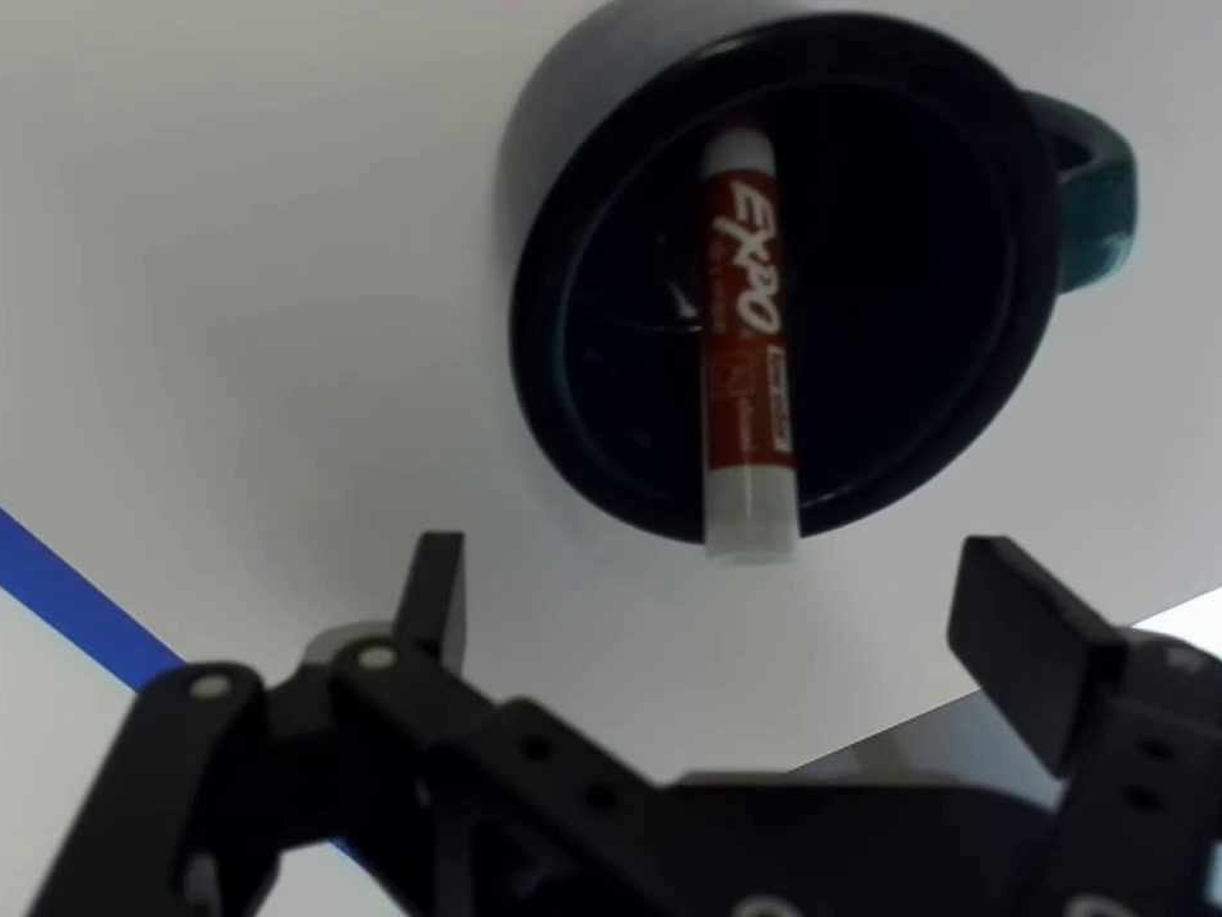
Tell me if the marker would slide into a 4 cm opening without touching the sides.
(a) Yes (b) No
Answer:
(a)
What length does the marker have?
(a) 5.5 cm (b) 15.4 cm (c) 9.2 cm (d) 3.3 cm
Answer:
(c)
